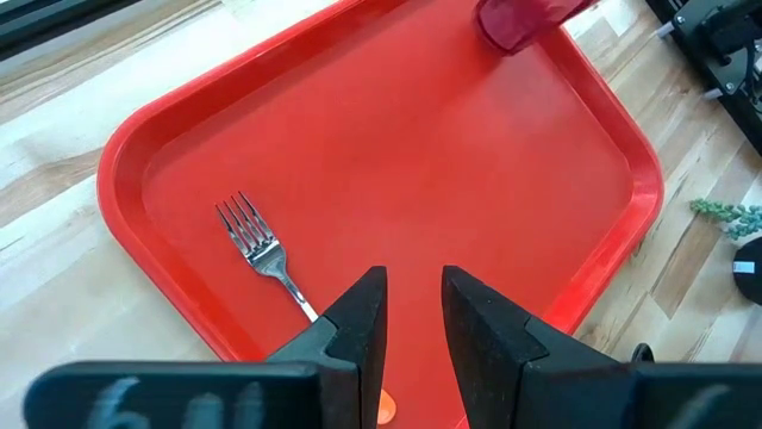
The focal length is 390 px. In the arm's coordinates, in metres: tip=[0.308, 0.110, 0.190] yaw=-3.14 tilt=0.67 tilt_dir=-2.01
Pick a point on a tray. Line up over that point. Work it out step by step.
Tray: at (424, 154)
Where the gripper would land: (313, 304)
Offset right in the picture ≈ 0.093 m
Offset up in the picture ≈ 0.133 m
Picture right, in the arm's axes = (cos(yaw), sin(yaw)) = (cos(-3.14), sin(-3.14)) = (-1.000, -0.002)
Picture up, in the arm's axes = (-sin(yaw), cos(yaw)) = (0.002, -1.000)
Move = offset right × picture right + offset up × picture up = 0.093 × (-1.000, -0.002) + 0.133 × (0.002, -1.000) = (-0.093, -0.133) m
New position = tip + move = (0.308, 0.110) + (-0.093, -0.133) = (0.215, -0.023) m
Distance to move = √((-0.093)² + (-0.133)²) = 0.162 m
Lined up to begin with (within 0.02 m)? 0.162 ≥ 0.02, so no
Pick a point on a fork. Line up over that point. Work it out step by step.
Fork: at (253, 236)
Where the gripper would land: (313, 304)
Offset right in the picture ≈ -0.048 m
Offset up in the picture ≈ 0.048 m
Picture right, in the arm's axes = (cos(yaw), sin(yaw)) = (cos(-3.14), sin(-3.14)) = (-1.000, -0.002)
Picture up, in the arm's axes = (-sin(yaw), cos(yaw)) = (0.002, -1.000)
Move = offset right × picture right + offset up × picture up = -0.048 × (-1.000, -0.002) + 0.048 × (0.002, -1.000) = (0.048, -0.048) m
New position = tip + move = (0.308, 0.110) + (0.048, -0.048) = (0.356, 0.062) m
Distance to move = √(0.048² + (-0.048)²) = 0.068 m
Lined up to begin with (within 0.02 m)? 0.068 ≥ 0.02, so no
